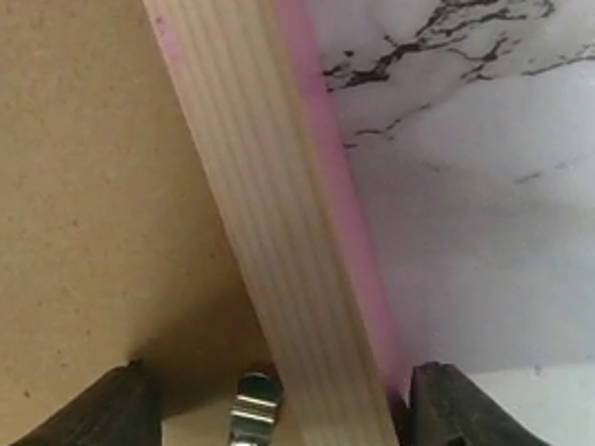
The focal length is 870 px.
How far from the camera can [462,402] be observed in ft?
0.391

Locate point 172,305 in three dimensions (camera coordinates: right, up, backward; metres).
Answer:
(-0.021, -0.014, -0.143)

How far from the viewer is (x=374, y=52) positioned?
12.7 cm

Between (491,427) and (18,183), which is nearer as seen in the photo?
(491,427)

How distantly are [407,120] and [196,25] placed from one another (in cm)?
3.6

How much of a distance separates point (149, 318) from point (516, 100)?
0.223ft

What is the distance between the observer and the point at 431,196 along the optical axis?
0.137m

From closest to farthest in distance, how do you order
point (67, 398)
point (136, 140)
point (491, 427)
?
point (491, 427) → point (136, 140) → point (67, 398)

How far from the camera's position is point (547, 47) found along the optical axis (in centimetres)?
12.4

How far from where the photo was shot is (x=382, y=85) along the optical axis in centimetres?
13.0

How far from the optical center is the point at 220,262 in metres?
0.138

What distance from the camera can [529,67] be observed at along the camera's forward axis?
0.125 m

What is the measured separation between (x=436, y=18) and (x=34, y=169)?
0.064 metres

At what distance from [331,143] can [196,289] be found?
3.3cm

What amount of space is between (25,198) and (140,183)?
0.064 feet

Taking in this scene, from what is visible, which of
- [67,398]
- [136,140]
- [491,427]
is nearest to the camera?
[491,427]

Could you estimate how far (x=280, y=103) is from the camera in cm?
11.7

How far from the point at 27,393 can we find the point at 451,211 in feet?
0.268

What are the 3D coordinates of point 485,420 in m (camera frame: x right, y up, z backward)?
(0.024, -0.026, -0.111)

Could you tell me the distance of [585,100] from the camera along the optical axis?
0.415ft

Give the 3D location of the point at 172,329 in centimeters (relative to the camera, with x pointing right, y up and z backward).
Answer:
(-2.1, -1.8, -14.5)

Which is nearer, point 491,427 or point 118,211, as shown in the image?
point 491,427

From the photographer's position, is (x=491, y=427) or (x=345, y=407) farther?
(x=345, y=407)
